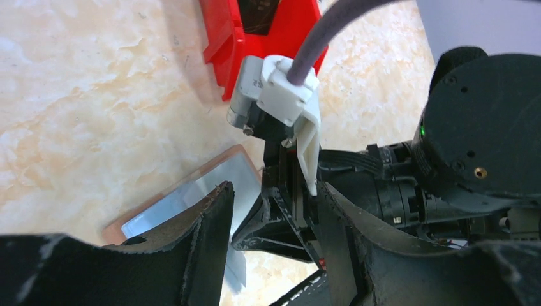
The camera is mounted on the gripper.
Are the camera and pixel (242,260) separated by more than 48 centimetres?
no
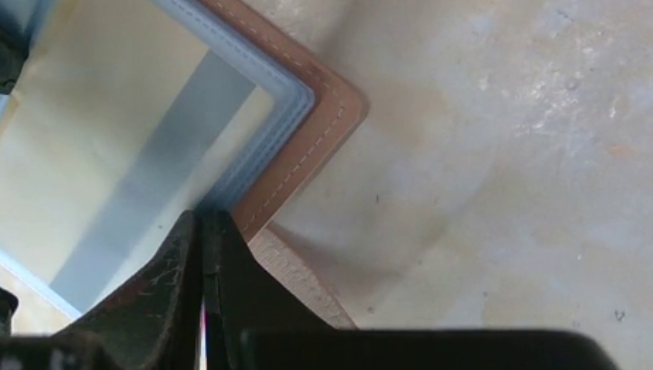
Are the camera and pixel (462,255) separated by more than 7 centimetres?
yes
